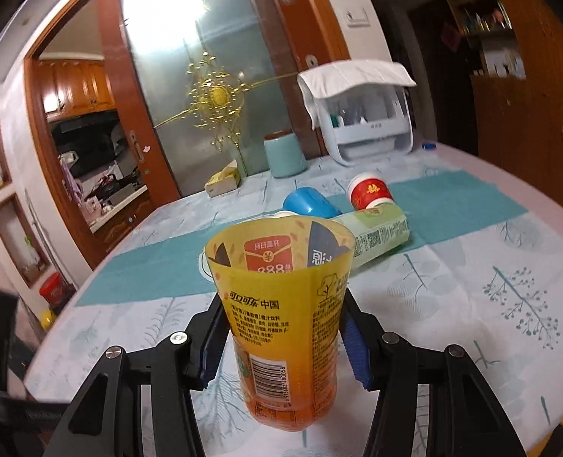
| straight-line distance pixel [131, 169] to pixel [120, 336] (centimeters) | 267 |
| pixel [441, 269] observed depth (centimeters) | 23 |
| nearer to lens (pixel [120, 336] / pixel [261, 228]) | pixel [261, 228] |
